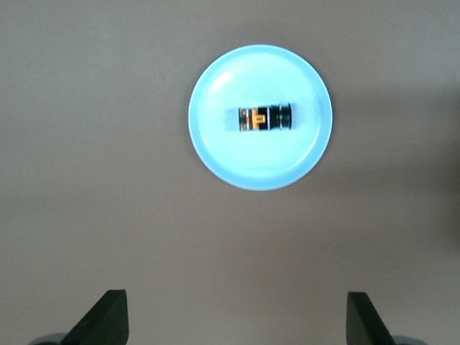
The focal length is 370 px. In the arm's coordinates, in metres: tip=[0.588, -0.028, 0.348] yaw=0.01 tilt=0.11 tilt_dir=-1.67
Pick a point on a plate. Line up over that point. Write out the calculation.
Plate: at (258, 166)
Going straight down, the gripper lands at: (256, 167)
Offset right in the image ≈ 0.003 m
Offset up in the image ≈ 0.001 m
Image right, in the arm's axes = (cos(yaw), sin(yaw)) = (cos(0.01), sin(0.01)) = (1.000, 0.010)
Image up, in the arm's axes = (-sin(yaw), cos(yaw)) = (-0.010, 1.000)
Move = offset right * image right + offset up * image up = 0.003 * (1.000, 0.010) + 0.001 * (-0.010, 1.000) = (0.003, 0.001) m
Goal = tip + move = (0.588, -0.028) + (0.003, 0.001) = (0.591, -0.027) m
Length of the move = sqrt(0.003^2 + 0.001^2) = 0.003 m
Already lined up (within 0.02 m)? 0.003 < 0.02, so yes
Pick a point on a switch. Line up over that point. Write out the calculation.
Switch: at (264, 118)
Going straight down, the gripper lands at: (256, 167)
Offset right in the image ≈ 0.012 m
Offset up in the image ≈ 0.068 m
Image right, in the arm's axes = (cos(yaw), sin(yaw)) = (cos(0.01), sin(0.01)) = (1.000, 0.010)
Image up, in the arm's axes = (-sin(yaw), cos(yaw)) = (-0.010, 1.000)
Move = offset right * image right + offset up * image up = 0.012 * (1.000, 0.010) + 0.068 * (-0.010, 1.000) = (0.011, 0.068) m
Goal = tip + move = (0.588, -0.028) + (0.011, 0.068) = (0.599, 0.040) m
Length of the move = sqrt(0.011^2 + 0.068^2) = 0.069 m
Already lined up (within 0.02 m)? 0.069 >= 0.02, so no
